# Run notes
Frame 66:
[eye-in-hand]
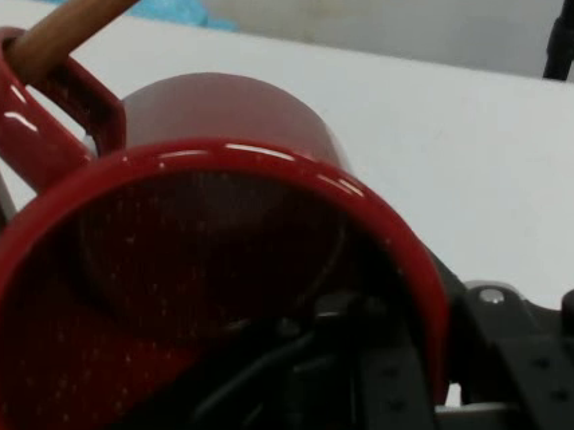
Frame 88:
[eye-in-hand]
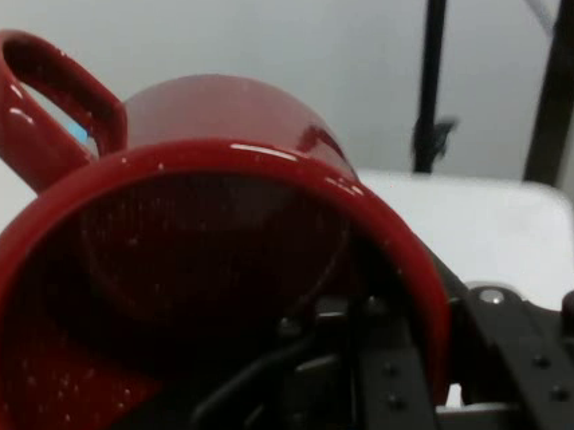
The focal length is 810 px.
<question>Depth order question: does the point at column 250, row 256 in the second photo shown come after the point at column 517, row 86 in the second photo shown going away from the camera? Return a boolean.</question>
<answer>false</answer>
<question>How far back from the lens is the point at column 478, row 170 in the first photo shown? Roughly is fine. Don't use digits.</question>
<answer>five hundred sixteen millimetres</answer>
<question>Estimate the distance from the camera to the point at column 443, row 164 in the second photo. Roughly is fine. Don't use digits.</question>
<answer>one thousand one hundred sixty-eight millimetres</answer>
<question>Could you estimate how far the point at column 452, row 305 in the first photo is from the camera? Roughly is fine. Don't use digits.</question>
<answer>one hundred fifty-seven millimetres</answer>
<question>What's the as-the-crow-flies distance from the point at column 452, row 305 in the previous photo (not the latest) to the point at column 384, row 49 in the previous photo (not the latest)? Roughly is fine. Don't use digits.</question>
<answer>nine hundred seventy-six millimetres</answer>
